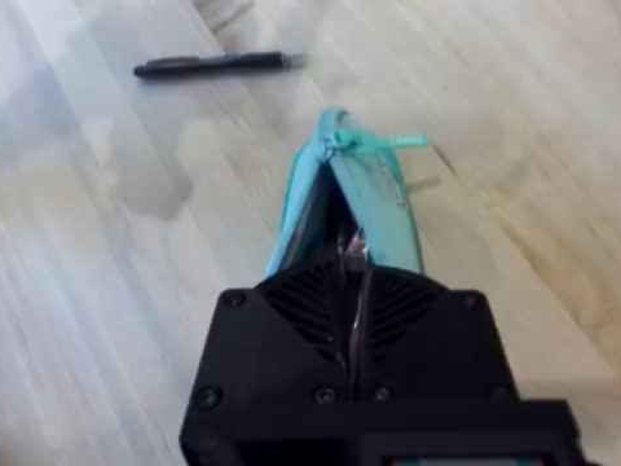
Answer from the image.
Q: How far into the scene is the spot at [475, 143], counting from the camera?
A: The distance from the camera to the spot at [475, 143] is 33.7 centimetres.
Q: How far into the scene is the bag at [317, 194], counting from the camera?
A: The distance from the camera to the bag at [317, 194] is 25.6 centimetres.
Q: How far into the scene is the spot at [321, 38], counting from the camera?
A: The distance from the camera to the spot at [321, 38] is 38.8 centimetres.
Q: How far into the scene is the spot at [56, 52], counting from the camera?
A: The distance from the camera to the spot at [56, 52] is 44.5 centimetres.
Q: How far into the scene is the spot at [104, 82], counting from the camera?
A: The distance from the camera to the spot at [104, 82] is 42.5 centimetres.
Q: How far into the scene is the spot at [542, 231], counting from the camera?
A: The distance from the camera to the spot at [542, 231] is 31.1 centimetres.
